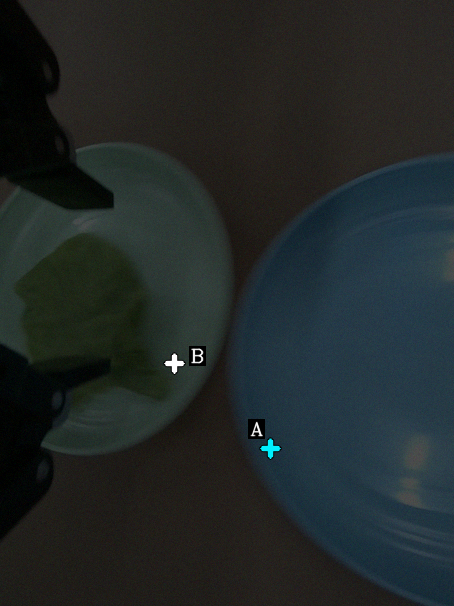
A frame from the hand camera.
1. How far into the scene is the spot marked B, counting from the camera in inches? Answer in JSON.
{"result_in": 8.9}
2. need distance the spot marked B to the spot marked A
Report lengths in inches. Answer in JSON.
{"result_in": 2.9}
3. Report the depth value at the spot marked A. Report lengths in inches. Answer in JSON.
{"result_in": 7.8}
